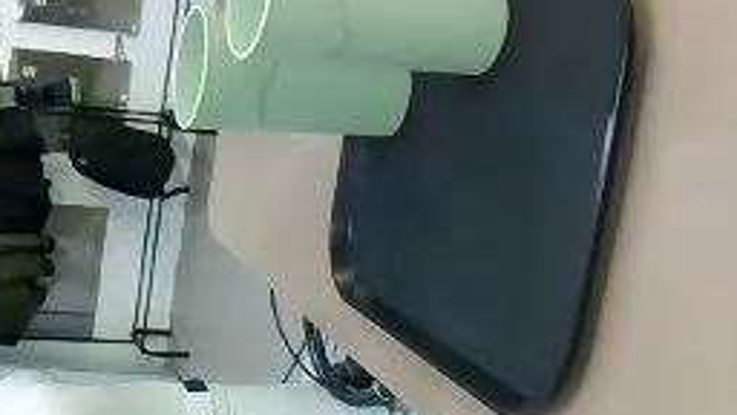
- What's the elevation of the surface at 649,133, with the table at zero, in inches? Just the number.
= 0.0
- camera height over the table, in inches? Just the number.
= 13.3
